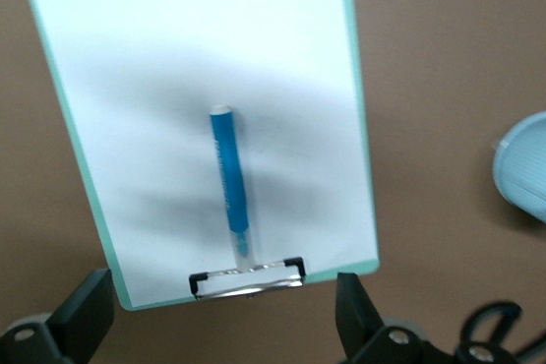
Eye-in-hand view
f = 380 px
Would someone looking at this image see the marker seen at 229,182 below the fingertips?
Nope.
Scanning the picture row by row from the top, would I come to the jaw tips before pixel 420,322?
Yep.
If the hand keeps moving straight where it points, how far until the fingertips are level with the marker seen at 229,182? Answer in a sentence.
The approach depth from the fingertips to the marker seen at 229,182 is about 12.5 cm.
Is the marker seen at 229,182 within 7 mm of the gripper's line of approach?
Nope
